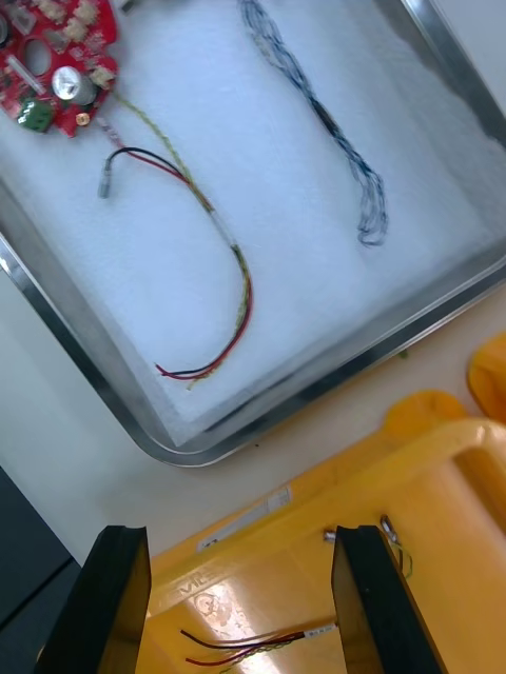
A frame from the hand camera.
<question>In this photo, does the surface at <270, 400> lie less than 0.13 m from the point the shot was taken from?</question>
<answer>No</answer>
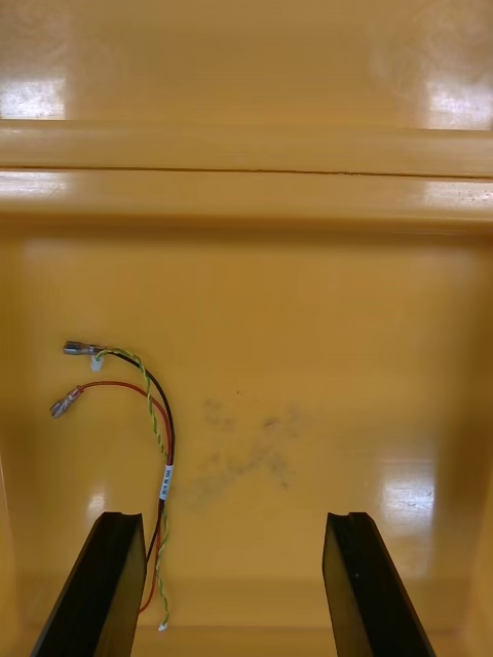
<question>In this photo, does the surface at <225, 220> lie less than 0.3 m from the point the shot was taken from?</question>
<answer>Yes</answer>
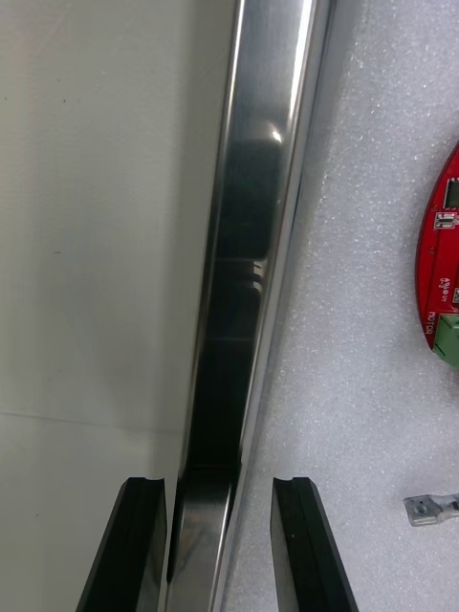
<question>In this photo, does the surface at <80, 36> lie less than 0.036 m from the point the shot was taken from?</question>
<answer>No</answer>
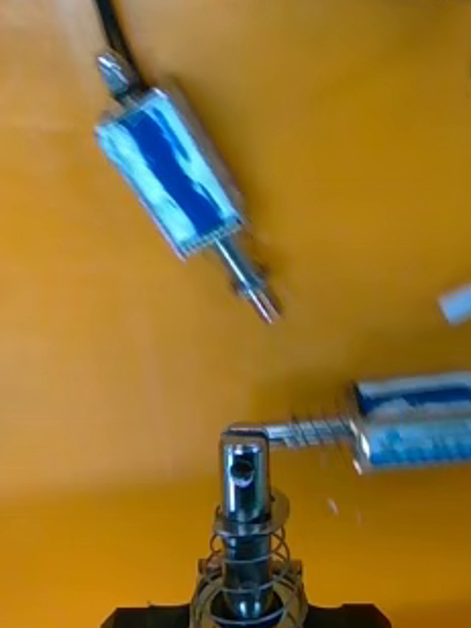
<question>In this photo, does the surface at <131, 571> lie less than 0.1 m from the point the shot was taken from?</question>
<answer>No</answer>
